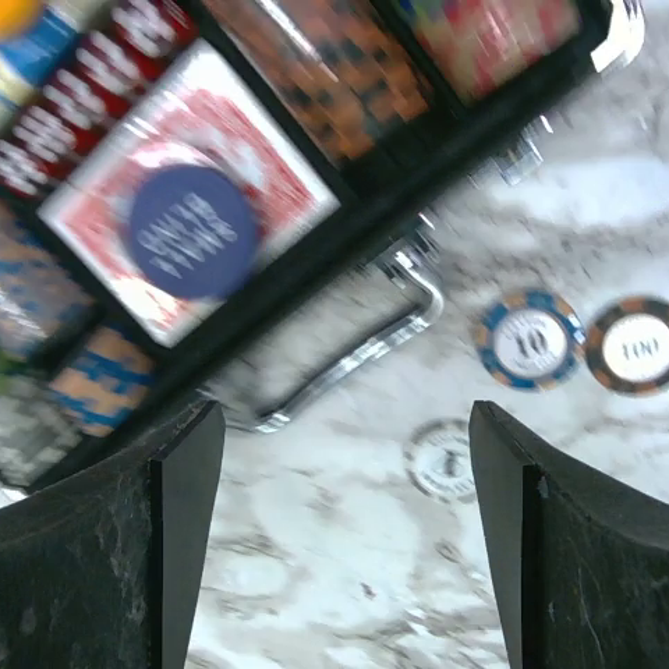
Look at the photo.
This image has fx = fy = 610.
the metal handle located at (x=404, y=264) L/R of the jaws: Right
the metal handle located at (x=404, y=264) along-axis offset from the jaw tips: 6.9 centimeters
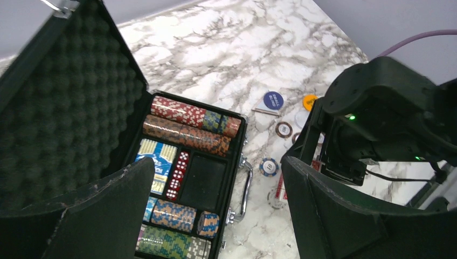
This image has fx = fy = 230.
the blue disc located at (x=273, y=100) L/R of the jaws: Right
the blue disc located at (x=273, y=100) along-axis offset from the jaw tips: 32.6 centimeters
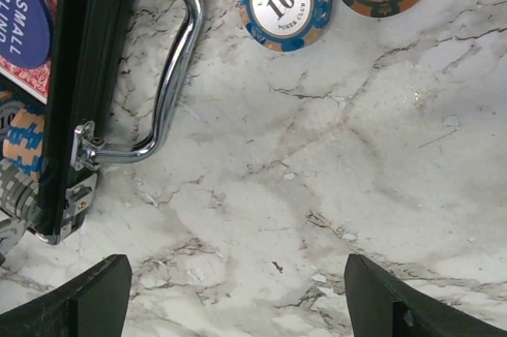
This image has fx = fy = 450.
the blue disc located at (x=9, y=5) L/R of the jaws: Left
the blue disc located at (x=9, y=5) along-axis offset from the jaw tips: 12.8 centimeters
